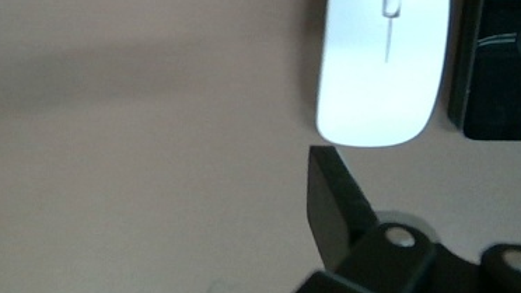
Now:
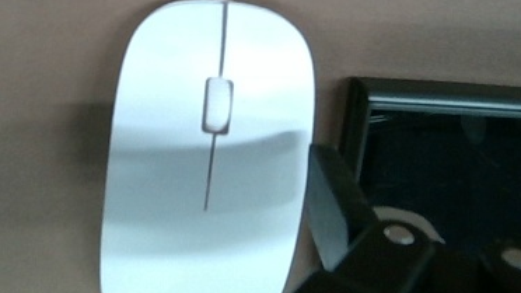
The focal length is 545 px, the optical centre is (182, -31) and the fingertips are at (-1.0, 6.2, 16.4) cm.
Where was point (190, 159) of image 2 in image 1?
[376, 32]
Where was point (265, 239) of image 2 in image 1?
[421, 81]
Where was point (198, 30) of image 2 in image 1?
out of view
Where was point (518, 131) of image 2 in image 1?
out of view
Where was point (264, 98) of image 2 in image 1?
out of view
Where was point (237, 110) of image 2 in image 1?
[404, 2]
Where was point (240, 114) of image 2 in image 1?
[405, 5]
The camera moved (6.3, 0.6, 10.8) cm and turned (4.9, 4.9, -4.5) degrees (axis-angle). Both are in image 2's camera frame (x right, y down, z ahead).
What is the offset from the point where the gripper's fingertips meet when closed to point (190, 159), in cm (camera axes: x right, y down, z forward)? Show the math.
Match in image 1: (376, 32)
Lens distortion: small
Corrected for the turn = (376, 32) rotated by (-4.9, -4.9, 4.5) degrees = (320, 91)
Parallax in x = 320 − 190 = 130 px
Pixels from centre = 320 − 182 = 138 px
Depth = (focal length × move right − pixels from centre × move ahead) ÷ parallax = (545 × 6.3 − 138 × 10.8) ÷ 130 = (3433.5 − 1490.4) ÷ 130 = 1943.1 ÷ 130 = 14.9 cm
Right of the camera = (x − centre x) × depth ÷ focal length = (190 − 182) × 14.9 ÷ 545 = 0.2 cm
Down from the camera = (y − centre y) × depth ÷ focal length = (159 − (-31)) × 14.9 ÷ 545 = 5.2 cm
Offset = (right, down, depth) − fingertips = (0.2, 5.2, 14.9) − (-1.0, 6.2, 16.4) = (1.2, -1.0, -1.5) cm
Between the fingers? maybe
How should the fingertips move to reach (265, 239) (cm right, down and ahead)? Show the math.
Match in image 1: (421, 81)
Lens distortion: small
Corrected for the turn = (421, 81) rotated by (-4.9, -4.9, 4.5) degrees = (361, 143)
Parallax in x = 361 − 265 = 96 px
Pixels from centre = 361 − 182 = 179 px
Depth = (focal length × move right − pixels from centre × move ahead) ÷ parallax = (545 × 6.3 − 179 × 10.8) ÷ 96 = (3433.5 − 1933.2) ÷ 96 = 1500.3 ÷ 96 = 15.6 cm
Right of the camera = (x − centre x) × depth ÷ focal length = (265 − 182) × 15.6 ÷ 545 = 2.4 cm
Down from the camera = (y − centre y) × depth ÷ focal length = (239 − (-31)) × 15.6 ÷ 545 = 7.7 cm
Offset = (right, down, depth) − fingertips = (2.4, 7.7, 15.6) − (-1.0, 6.2, 16.4) = (3.4, 1.5, -0.8) cm
Between the fingers? maybe
